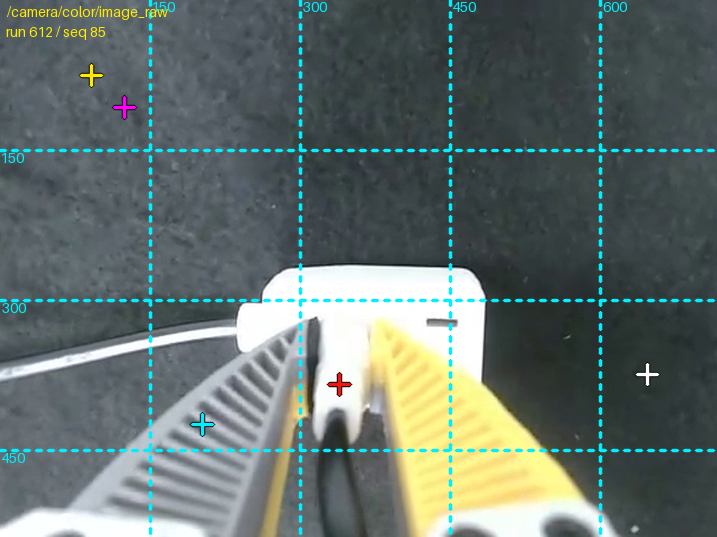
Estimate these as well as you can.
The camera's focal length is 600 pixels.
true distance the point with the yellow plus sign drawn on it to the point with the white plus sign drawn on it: 14 centimeters.
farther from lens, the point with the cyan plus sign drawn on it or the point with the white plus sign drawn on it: The point with the white plus sign drawn on it.
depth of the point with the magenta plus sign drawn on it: 13 centimeters.
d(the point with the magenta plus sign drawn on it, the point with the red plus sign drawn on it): 8 centimeters.
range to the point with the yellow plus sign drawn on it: 13 centimeters.
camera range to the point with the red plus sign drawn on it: 12 centimeters.
